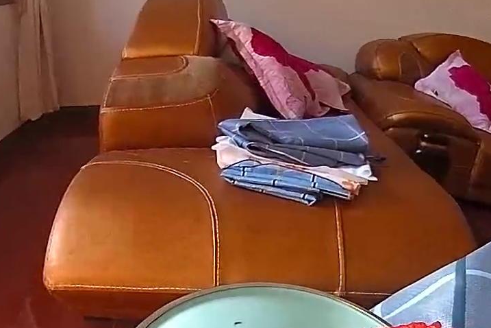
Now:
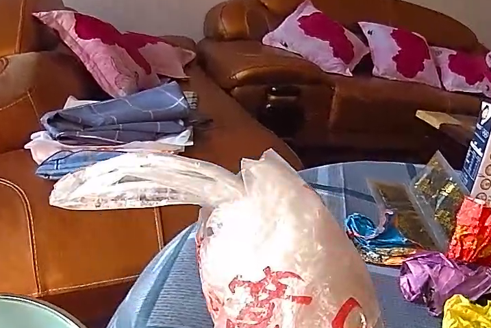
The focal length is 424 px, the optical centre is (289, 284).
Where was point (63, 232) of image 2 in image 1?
[248, 238]
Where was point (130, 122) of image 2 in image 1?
[315, 146]
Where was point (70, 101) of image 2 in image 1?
[247, 113]
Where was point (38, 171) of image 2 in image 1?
[222, 173]
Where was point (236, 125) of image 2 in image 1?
[399, 166]
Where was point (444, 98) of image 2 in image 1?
out of view
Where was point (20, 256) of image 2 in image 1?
[201, 252]
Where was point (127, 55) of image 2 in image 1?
[298, 79]
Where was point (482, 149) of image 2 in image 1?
out of view
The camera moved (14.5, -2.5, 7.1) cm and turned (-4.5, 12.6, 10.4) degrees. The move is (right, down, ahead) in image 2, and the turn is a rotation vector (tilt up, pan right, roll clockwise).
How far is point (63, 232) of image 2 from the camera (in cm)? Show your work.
Same point in image 1: (248, 238)
Lens distortion: too large to triangulate
Estimated depth ≈ 71.1 cm
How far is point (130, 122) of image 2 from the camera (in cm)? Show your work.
Same point in image 1: (315, 146)
Lens distortion: too large to triangulate
Estimated depth ≈ 87.3 cm
